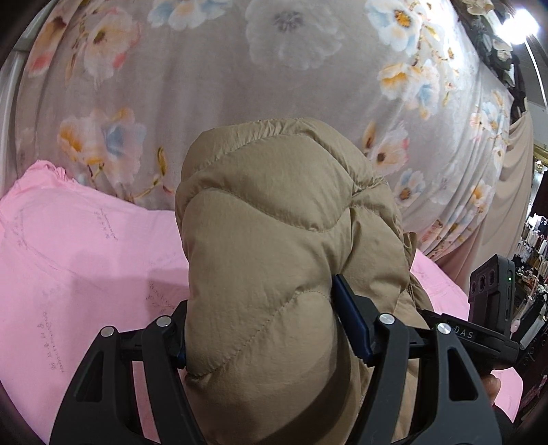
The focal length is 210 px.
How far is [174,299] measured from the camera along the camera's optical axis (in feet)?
1.036

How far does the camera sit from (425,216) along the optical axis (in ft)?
2.398

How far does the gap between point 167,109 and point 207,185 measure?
37.1cm

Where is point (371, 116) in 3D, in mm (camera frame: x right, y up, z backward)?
(256, 280, -459)

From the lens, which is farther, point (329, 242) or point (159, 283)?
point (159, 283)

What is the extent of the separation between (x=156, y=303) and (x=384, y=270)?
1.092 feet

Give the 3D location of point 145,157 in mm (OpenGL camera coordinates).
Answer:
(-297, 150, -406)

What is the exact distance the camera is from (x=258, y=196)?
104 mm

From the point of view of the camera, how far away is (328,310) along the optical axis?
9.4 cm

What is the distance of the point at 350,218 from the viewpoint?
127mm

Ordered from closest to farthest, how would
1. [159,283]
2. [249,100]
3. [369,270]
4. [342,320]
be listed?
[342,320] → [369,270] → [159,283] → [249,100]

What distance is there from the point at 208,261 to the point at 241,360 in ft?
0.151

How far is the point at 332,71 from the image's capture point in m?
0.369

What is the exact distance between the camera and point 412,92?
42.7 centimetres

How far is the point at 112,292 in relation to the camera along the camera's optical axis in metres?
0.257

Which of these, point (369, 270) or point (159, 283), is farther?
point (159, 283)

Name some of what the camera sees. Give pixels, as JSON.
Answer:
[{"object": "pink sheet", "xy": [75, 267]}]

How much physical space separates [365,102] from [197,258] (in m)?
0.537
